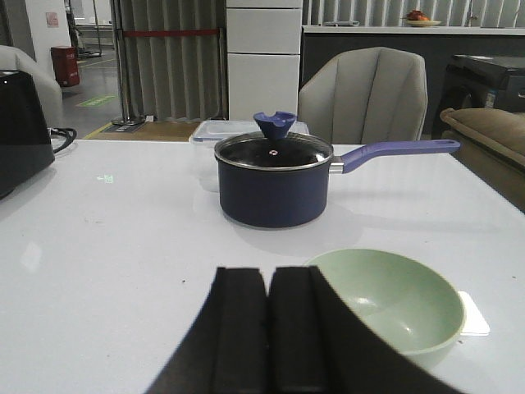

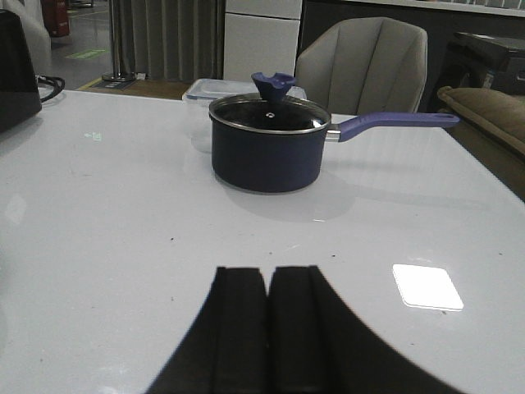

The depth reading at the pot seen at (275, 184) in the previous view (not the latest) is 51.9 centimetres.
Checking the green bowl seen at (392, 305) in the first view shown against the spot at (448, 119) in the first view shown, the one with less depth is the green bowl seen at (392, 305) in the first view shown.
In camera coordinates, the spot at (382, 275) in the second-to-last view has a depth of 39.5 centimetres.
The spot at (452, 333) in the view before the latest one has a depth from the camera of 30.4 centimetres.
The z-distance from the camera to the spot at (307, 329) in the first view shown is 8.9 centimetres.
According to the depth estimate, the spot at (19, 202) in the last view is 47.9 centimetres from the camera.
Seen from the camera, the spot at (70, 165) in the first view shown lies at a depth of 77.8 centimetres.
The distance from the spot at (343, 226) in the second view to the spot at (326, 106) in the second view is 117.7 centimetres.
